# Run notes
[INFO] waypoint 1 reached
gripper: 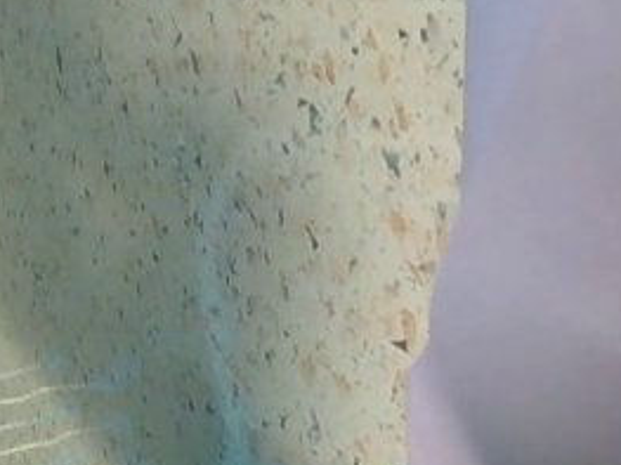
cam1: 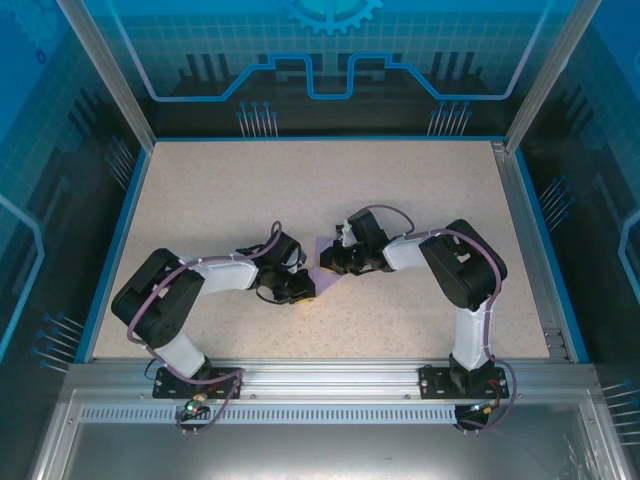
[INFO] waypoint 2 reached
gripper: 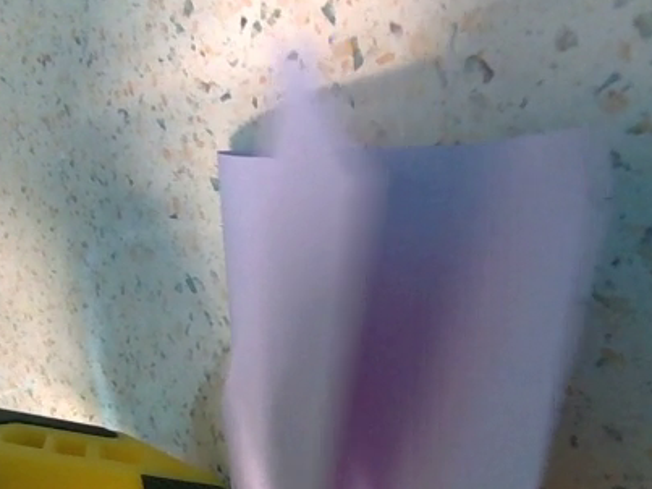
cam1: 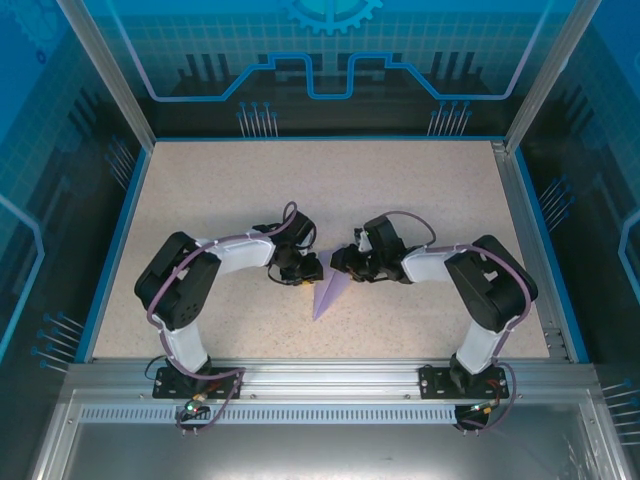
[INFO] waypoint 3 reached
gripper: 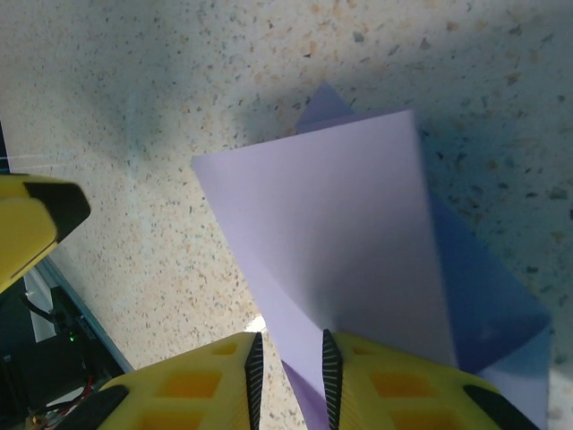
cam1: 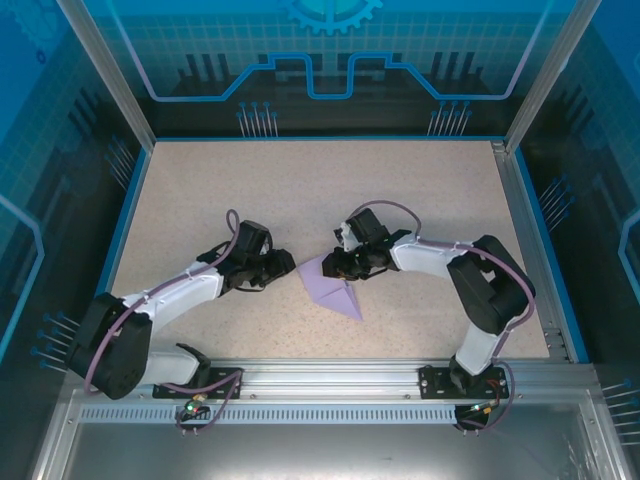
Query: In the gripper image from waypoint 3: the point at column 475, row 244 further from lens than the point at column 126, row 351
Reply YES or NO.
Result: NO.
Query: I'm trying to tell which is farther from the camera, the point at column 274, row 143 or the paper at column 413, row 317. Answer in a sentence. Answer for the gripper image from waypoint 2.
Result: The point at column 274, row 143 sits farther back.
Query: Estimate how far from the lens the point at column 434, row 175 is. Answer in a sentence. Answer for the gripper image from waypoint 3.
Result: It's 3.9 inches away.
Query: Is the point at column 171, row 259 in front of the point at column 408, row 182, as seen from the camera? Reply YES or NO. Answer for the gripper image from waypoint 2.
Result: NO.
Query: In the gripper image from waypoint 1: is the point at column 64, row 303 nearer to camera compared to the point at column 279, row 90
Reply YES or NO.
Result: NO.
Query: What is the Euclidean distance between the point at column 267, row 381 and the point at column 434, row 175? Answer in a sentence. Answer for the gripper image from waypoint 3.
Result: It comes to 5.2 inches.
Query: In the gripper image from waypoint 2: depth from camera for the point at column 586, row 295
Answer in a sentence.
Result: It's about 3.1 inches away.
